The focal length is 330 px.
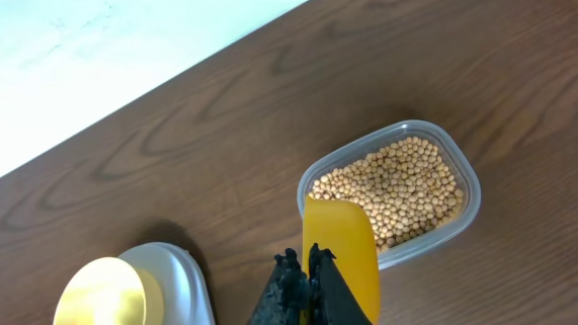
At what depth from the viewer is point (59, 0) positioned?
1.300 feet

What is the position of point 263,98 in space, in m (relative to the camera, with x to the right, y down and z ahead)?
(-0.037, -0.093, 0.479)

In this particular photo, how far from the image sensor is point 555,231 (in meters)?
0.311

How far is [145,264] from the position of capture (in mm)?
392

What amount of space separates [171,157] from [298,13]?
11.73 inches

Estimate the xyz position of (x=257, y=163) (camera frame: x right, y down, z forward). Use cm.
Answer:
(-4.2, 0.1, 44.3)

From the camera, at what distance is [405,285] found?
0.336 meters

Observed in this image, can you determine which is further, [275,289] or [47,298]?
[47,298]

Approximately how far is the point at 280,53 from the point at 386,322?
0.388 meters

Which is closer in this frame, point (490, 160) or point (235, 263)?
point (490, 160)

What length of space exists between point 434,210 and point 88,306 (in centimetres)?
38.8

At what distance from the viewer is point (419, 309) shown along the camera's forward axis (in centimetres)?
32.4

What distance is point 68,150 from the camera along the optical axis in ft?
1.864

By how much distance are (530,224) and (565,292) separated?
64mm

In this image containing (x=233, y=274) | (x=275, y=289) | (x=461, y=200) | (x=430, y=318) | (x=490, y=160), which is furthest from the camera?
(x=233, y=274)

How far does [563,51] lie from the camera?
1.216ft

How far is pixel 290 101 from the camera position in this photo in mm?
463

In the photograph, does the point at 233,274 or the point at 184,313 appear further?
the point at 233,274

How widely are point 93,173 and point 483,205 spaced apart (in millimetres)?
552

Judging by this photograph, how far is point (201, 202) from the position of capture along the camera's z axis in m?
0.447

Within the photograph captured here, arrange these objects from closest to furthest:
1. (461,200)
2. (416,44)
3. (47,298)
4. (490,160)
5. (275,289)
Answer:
1. (275,289)
2. (461,200)
3. (490,160)
4. (416,44)
5. (47,298)

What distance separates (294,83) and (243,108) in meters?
0.082

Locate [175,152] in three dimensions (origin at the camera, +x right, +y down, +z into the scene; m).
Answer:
(-0.169, -0.015, 0.493)
